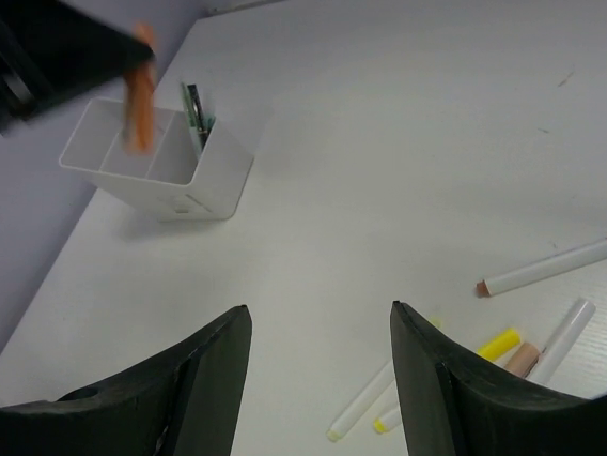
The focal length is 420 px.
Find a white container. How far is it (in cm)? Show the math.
Pixel: (205, 182)
Opposite edges: (75, 129), (243, 189)
Span in pixels = sqrt((243 - 75)**2 + (189 - 129)**2) = 178 px
Real span ~ 19.7 cm
Depth = focal length * real span / span in pixels = 420 * 19.7 / 178 = 46.5 cm
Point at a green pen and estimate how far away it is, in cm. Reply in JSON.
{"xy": [195, 107], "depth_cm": 44.1}
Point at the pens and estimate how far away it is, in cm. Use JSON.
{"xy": [567, 260], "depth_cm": 29.5}
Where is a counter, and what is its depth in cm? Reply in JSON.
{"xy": [418, 128], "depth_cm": 41.5}
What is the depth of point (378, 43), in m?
0.497
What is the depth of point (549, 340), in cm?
28.2
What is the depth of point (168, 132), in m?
0.458
